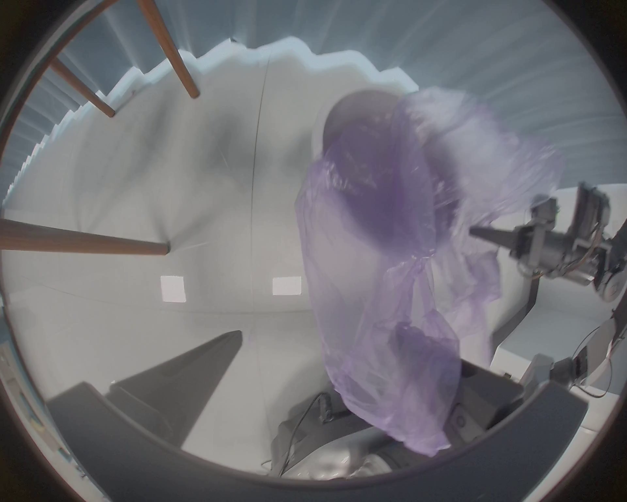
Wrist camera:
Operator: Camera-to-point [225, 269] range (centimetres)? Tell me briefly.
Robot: Roughly 35.7 cm from the viewpoint.
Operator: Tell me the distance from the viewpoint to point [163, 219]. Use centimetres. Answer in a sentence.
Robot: I'd estimate 31.6 cm.
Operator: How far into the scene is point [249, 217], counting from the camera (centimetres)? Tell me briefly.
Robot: Depth: 36.0 cm.
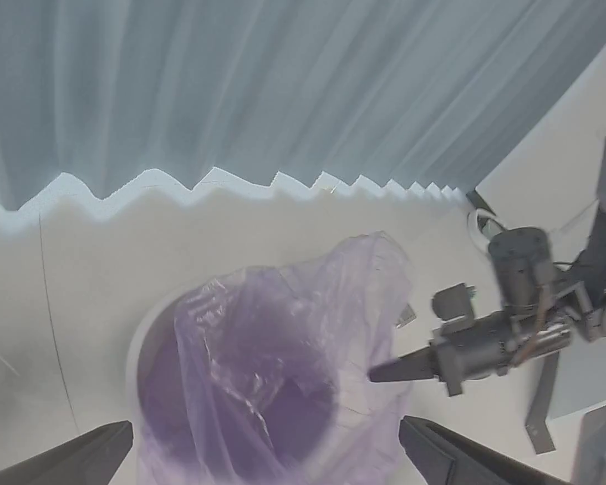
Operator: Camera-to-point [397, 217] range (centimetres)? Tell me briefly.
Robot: Roughly 116.0 cm from the viewpoint.
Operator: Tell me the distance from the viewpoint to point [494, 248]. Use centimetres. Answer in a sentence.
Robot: I'd estimate 23.9 cm.
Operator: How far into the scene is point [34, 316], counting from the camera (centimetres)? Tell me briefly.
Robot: Depth: 34.9 cm.
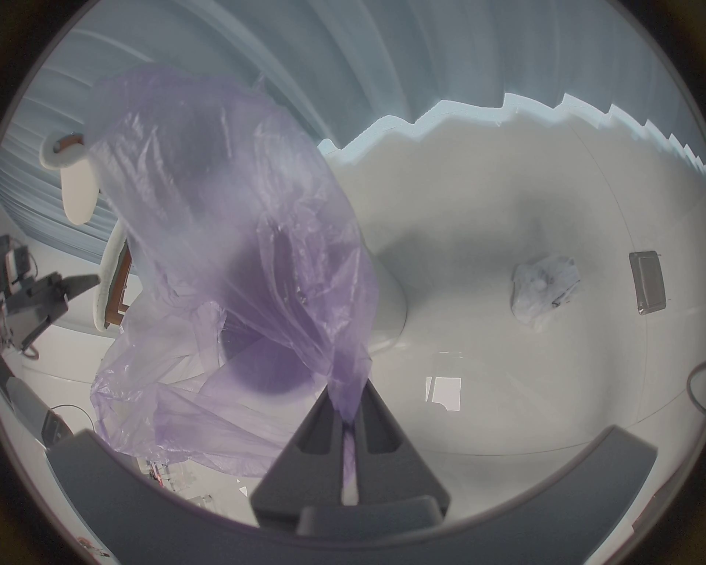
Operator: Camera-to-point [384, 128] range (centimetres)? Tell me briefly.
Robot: Roughly 46.5 cm from the viewpoint.
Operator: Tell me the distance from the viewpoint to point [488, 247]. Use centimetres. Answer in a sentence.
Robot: I'd estimate 29.1 cm.
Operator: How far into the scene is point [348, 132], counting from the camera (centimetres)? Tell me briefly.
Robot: Depth: 45.1 cm.
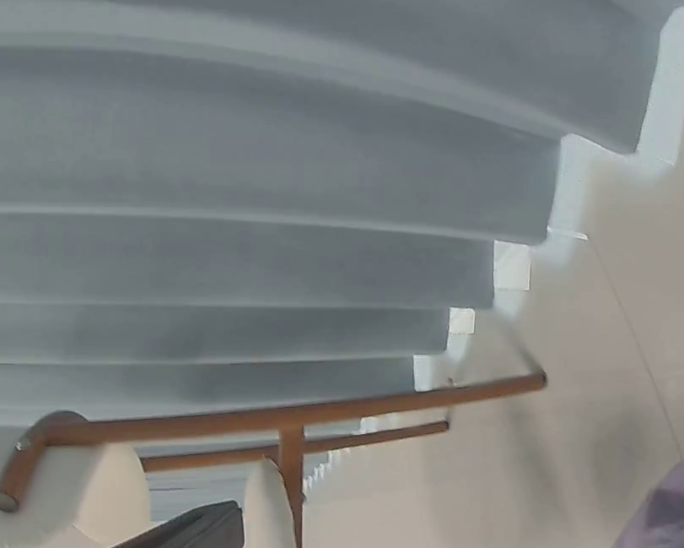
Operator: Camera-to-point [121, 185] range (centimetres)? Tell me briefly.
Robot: Roughly 42.3 cm from the viewpoint.
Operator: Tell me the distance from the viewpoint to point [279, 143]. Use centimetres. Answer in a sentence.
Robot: I'd estimate 44.1 cm.
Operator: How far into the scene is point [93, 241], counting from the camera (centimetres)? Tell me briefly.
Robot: Depth: 54.0 cm.
